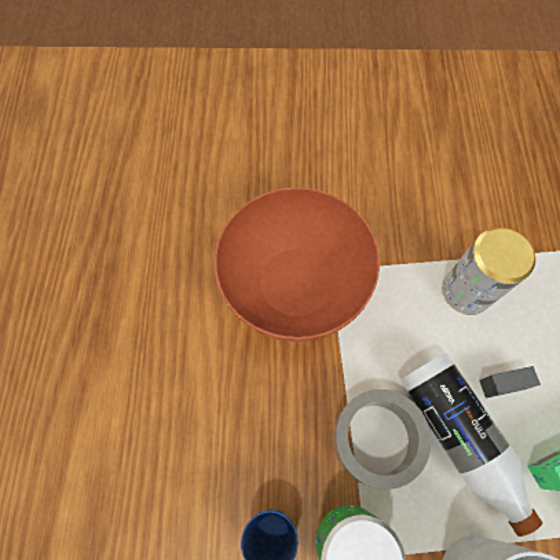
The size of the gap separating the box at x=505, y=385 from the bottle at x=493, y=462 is 23 mm.
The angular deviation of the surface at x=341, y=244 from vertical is 43 degrees.
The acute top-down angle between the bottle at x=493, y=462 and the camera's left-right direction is 62 degrees.
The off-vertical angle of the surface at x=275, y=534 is 90 degrees.
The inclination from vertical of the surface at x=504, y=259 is 90 degrees.
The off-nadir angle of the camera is 22 degrees.
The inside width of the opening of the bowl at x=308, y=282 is 189 mm.
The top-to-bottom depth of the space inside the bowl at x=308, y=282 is 75 mm.
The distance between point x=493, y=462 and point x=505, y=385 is 92 mm.
